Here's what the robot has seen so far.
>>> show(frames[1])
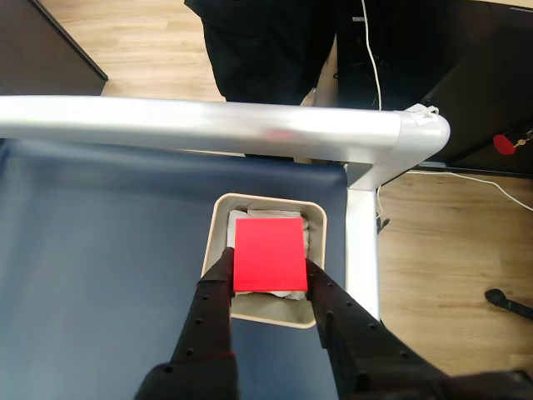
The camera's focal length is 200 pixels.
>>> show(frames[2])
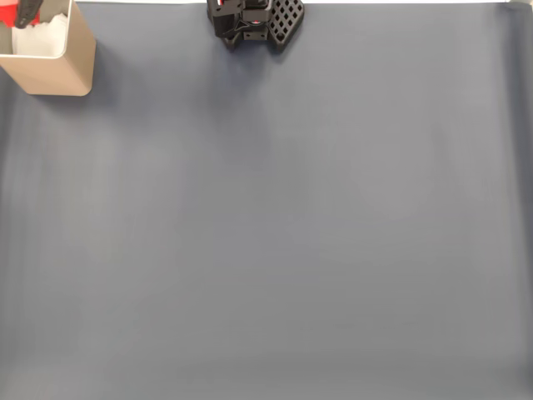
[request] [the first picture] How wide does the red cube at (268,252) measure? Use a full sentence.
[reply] Width-wise, the red cube at (268,252) comes in at 0.038 metres.
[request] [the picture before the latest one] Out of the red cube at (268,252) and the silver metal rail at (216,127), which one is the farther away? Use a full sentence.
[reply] Seen from the camera, of the red cube at (268,252) and the silver metal rail at (216,127) the further one is the silver metal rail.
